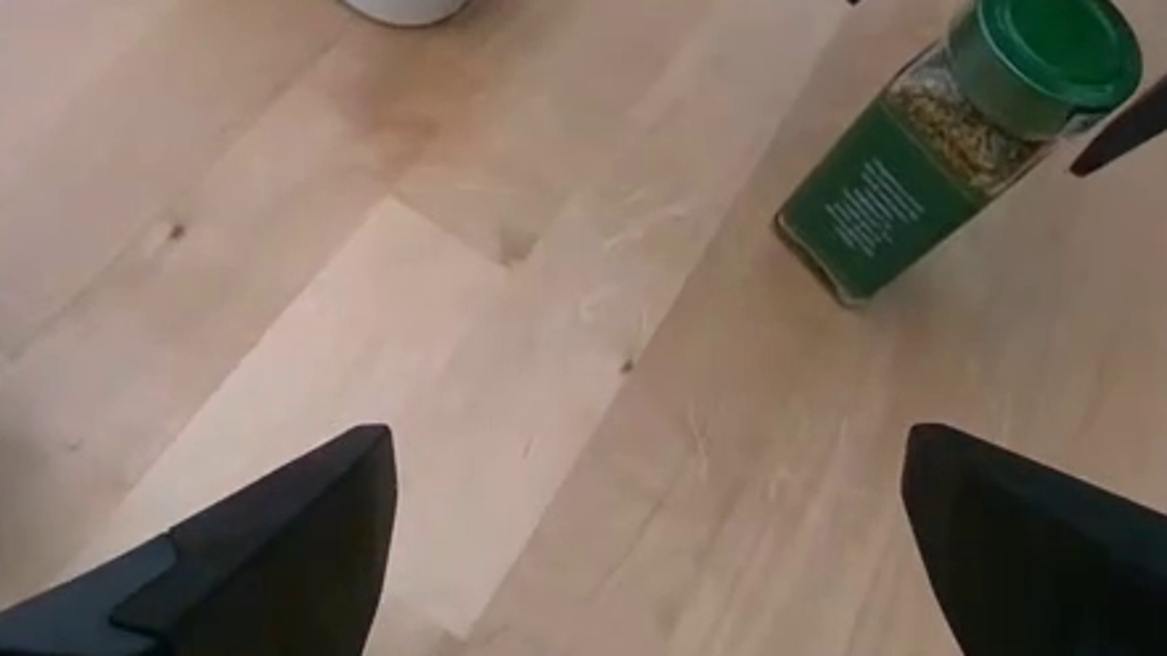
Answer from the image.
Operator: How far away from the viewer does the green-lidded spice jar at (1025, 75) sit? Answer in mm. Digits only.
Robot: 196
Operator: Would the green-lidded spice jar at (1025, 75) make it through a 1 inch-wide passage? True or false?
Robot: false
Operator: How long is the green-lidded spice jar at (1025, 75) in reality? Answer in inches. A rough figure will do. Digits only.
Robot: 4
